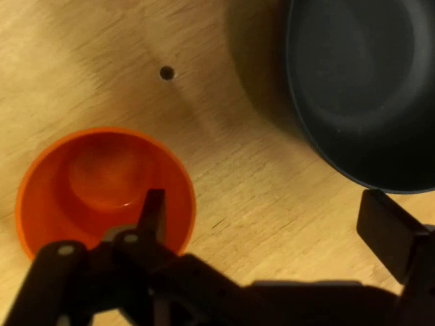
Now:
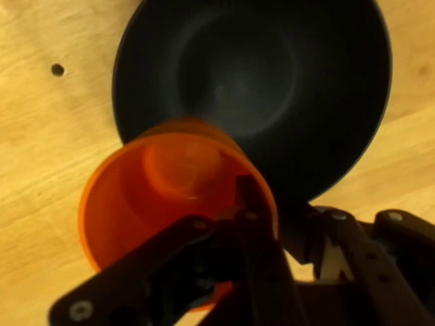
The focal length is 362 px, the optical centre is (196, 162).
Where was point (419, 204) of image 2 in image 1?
out of view
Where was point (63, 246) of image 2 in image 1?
hidden
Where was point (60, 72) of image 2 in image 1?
[170, 75]
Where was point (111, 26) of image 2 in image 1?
[223, 14]
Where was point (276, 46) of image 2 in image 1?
[390, 10]
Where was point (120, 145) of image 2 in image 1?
[239, 152]
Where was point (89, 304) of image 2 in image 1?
on the gripper
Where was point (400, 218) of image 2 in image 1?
on the gripper
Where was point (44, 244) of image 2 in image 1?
hidden
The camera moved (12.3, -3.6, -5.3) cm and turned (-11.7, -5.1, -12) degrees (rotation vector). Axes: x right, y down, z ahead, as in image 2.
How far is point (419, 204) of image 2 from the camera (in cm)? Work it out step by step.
In image 1: out of view, so can't triangulate
Estimated depth: about 34.2 cm
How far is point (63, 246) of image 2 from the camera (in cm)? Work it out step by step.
In image 1: hidden, so can't triangulate
Estimated depth: about 33.9 cm
